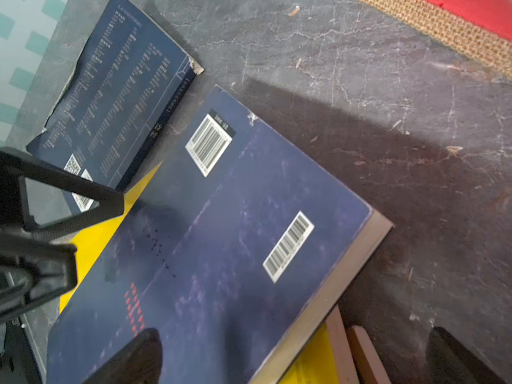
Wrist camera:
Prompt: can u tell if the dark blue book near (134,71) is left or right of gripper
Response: left

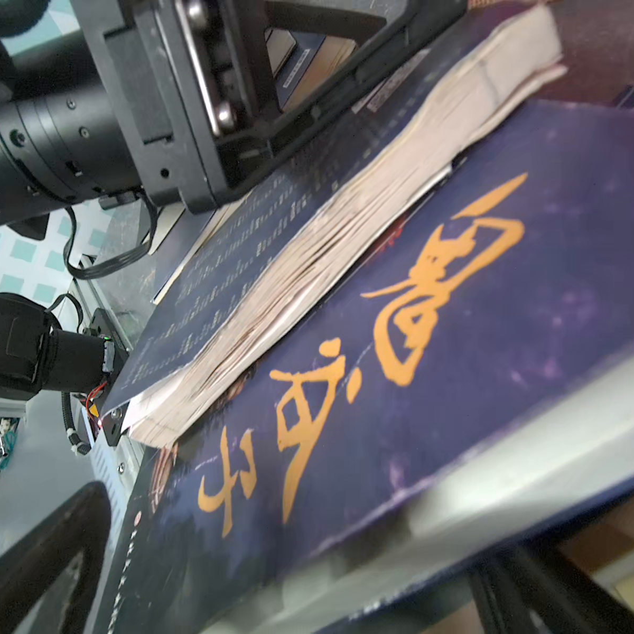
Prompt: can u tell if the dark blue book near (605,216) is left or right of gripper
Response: right

